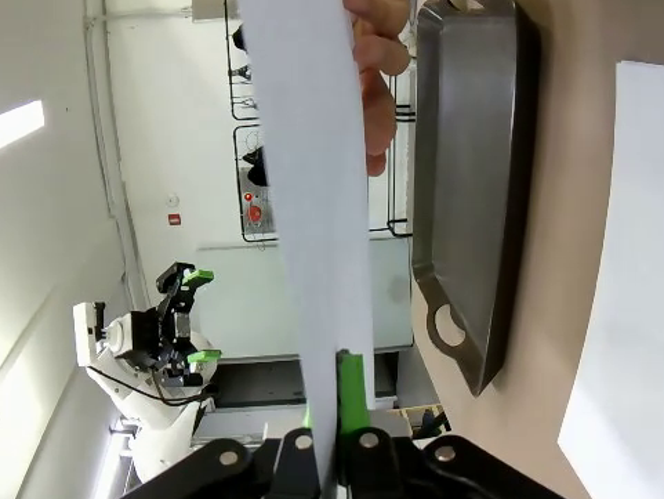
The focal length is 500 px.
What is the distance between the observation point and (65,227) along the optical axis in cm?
318.4

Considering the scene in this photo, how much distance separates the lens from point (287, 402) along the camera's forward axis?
533.0 cm

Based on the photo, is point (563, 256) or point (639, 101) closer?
point (639, 101)

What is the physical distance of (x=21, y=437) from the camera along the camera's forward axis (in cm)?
221.4

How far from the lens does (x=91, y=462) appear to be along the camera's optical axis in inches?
121.38

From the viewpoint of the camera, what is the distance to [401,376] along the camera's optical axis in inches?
208.11

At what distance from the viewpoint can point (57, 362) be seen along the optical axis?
2813mm

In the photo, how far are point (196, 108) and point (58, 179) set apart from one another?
4.571 feet

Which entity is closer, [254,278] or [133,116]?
[133,116]

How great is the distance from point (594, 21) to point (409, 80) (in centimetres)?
407.3

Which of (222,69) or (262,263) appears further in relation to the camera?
(262,263)

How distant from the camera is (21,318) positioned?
8.165 ft

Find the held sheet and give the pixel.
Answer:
[305,163]

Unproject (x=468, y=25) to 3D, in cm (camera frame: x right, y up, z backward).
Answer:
(14.7, 23.9, -48.5)

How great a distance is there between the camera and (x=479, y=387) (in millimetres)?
480

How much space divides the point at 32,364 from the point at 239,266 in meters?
2.478

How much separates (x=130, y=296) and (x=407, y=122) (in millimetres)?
2992

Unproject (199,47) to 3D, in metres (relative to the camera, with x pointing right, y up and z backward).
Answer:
(-1.102, 1.663, -3.804)
